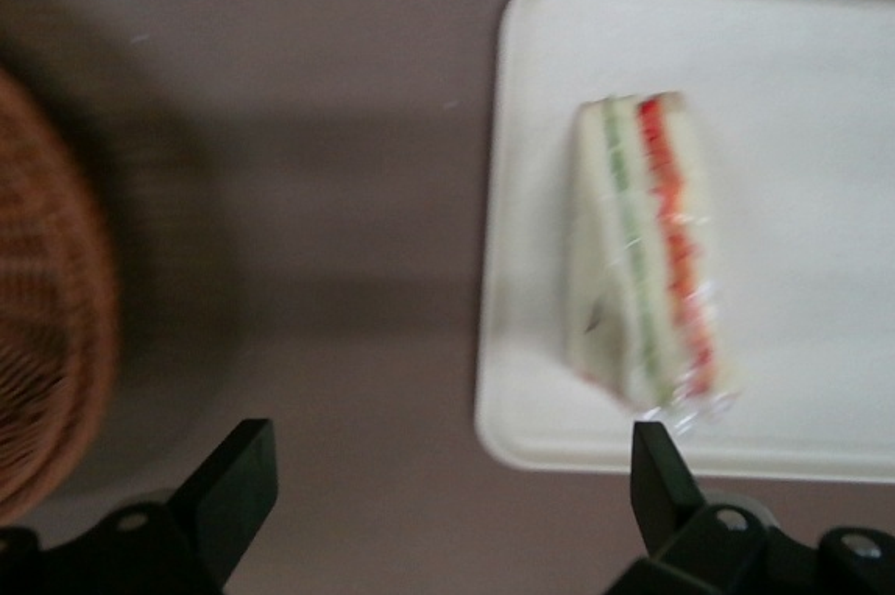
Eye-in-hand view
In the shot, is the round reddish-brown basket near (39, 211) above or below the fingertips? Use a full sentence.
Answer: In the shot, the round reddish-brown basket near (39, 211) is above the fingertips.
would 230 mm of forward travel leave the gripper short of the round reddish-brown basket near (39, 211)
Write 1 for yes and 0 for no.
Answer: 0
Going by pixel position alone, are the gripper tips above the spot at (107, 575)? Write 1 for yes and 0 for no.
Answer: 1.
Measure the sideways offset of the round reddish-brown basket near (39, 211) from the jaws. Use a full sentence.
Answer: Lining my fingers up with the round reddish-brown basket near (39, 211) takes a sideways move of 17.7 cm left.
